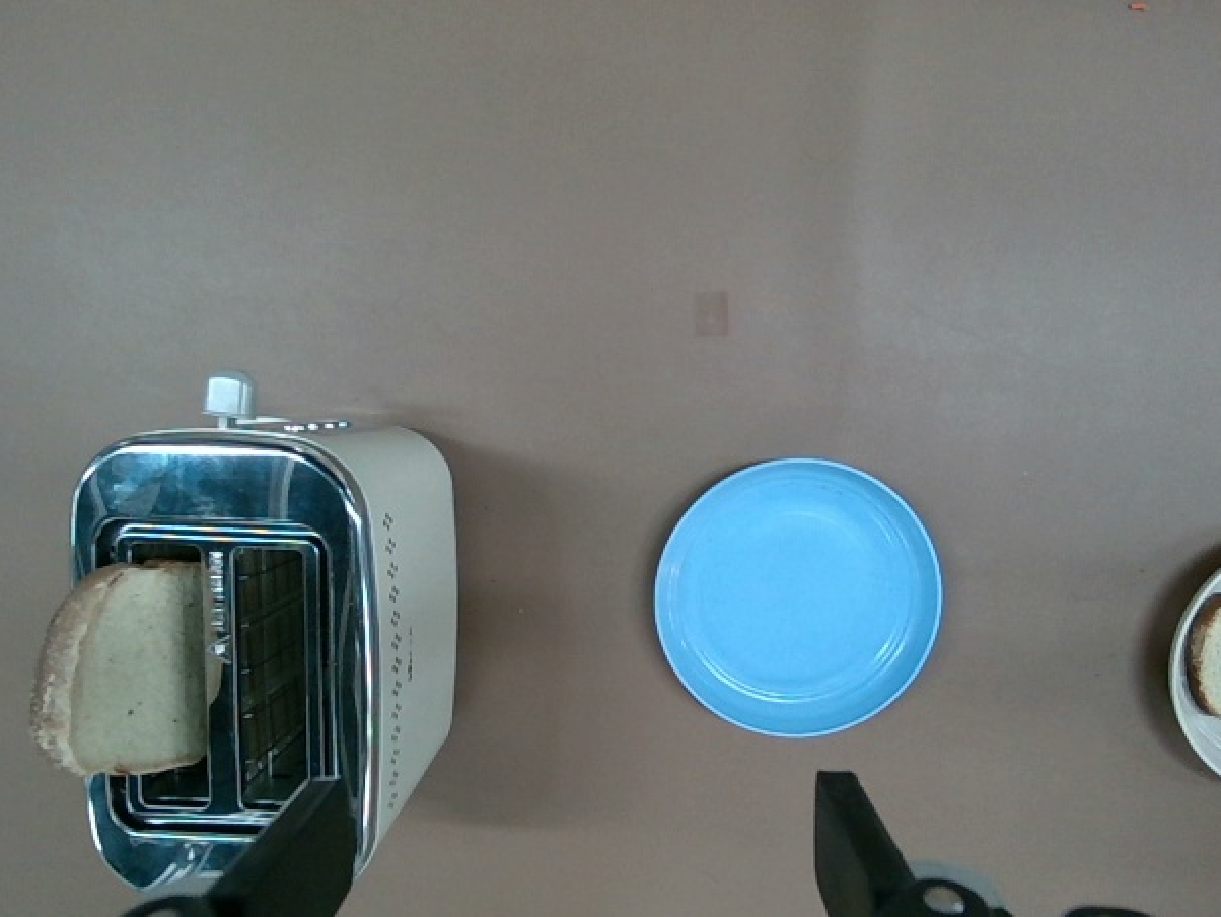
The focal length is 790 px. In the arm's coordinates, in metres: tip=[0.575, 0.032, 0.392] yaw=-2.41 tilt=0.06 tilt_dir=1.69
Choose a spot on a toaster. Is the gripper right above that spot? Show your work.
Toaster: pixel (268, 631)
Going straight down, the gripper lands at: (642, 505)
Offset right in the image ≈ -0.191 m
Offset up in the image ≈ -0.039 m
Image right, in the arm's axes = (cos(yaw), sin(yaw)) = (cos(-2.41), sin(-2.41)) = (-0.744, -0.668)
Image up, in the arm's axes = (-sin(yaw), cos(yaw)) = (0.668, -0.744)
Move = offset right · image right + offset up · image up = -0.191 · (-0.744, -0.668) + (-0.039) · (0.668, -0.744) = (0.116, 0.157) m
Target = tip + move = (0.575, 0.032) + (0.116, 0.157) = (0.691, 0.189) m
Length of the move = √(0.116² + 0.157²) = 0.195 m
Lined up (within 0.02 m)? 0.195 ≥ 0.02, so no
